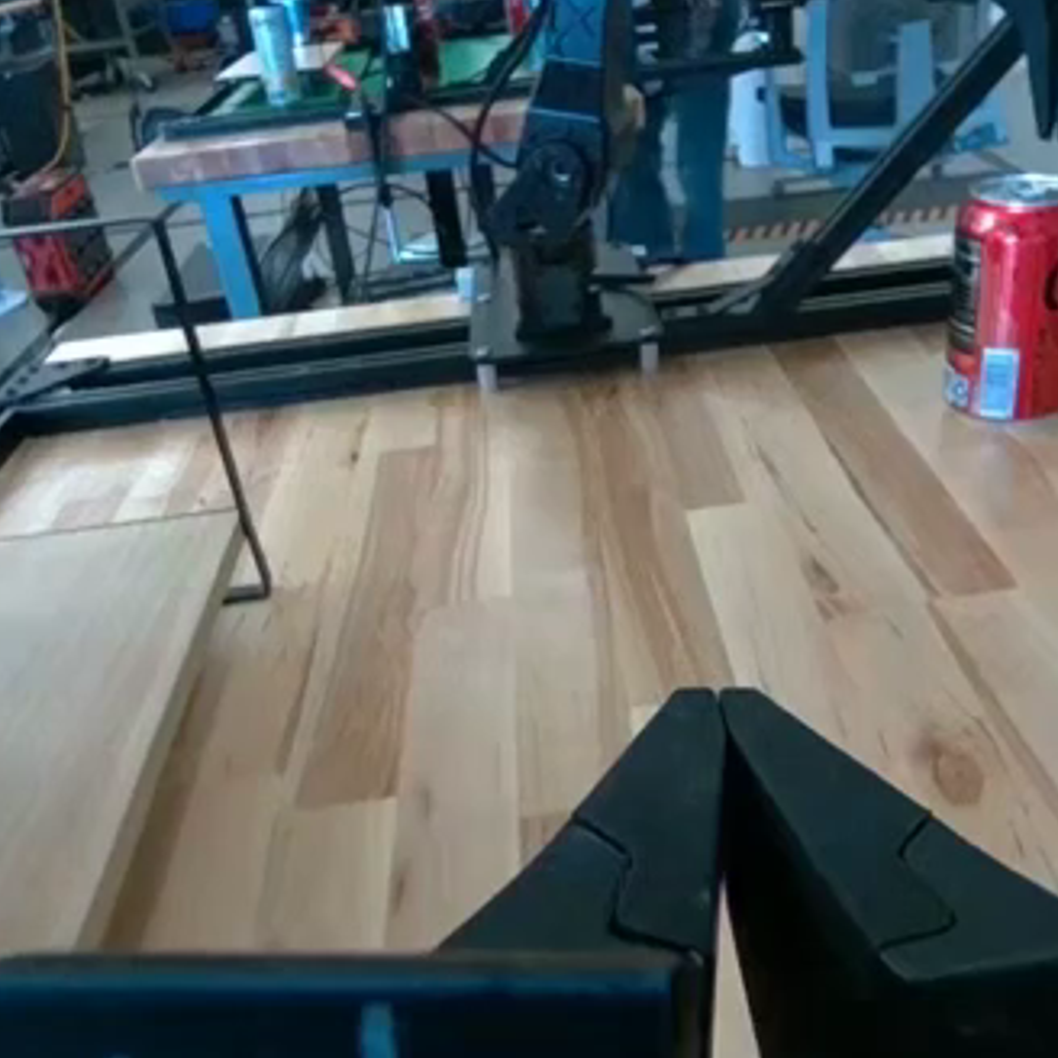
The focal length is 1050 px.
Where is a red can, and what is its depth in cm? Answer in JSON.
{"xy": [1024, 227], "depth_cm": 51.7}
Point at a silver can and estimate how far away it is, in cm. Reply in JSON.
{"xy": [272, 30], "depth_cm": 186.3}
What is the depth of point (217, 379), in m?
0.698
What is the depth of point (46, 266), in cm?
349.8
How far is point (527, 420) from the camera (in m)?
0.641
